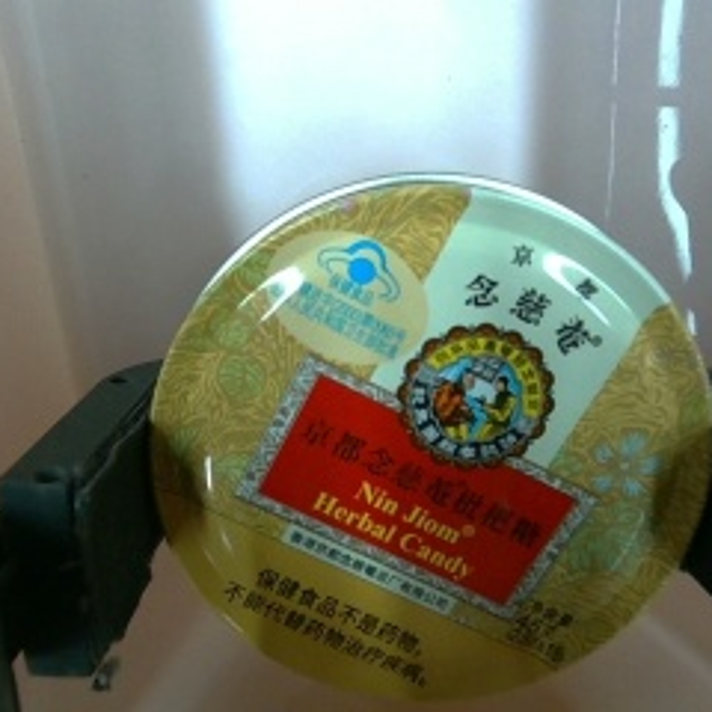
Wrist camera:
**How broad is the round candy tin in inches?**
Approximately 2.5 in.

